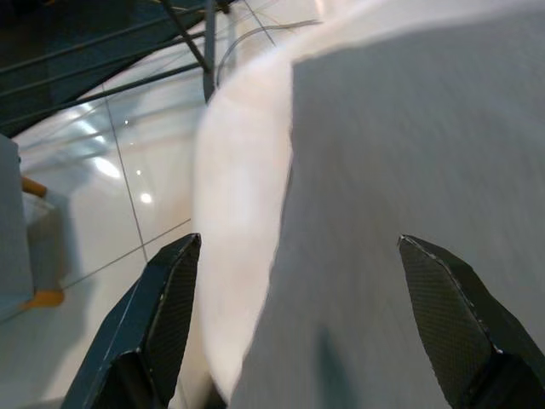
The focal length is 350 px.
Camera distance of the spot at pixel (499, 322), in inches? 2.8 inches from the camera.
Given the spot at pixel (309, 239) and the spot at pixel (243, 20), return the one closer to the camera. Looks like the spot at pixel (309, 239).
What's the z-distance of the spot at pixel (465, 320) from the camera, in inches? Around 2.9 inches.
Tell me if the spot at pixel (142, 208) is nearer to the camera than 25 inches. no
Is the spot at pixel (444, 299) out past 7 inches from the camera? no
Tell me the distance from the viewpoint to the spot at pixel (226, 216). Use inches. Around 15.7 inches.
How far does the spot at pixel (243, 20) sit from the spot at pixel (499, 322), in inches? Best guess: 53.1 inches.
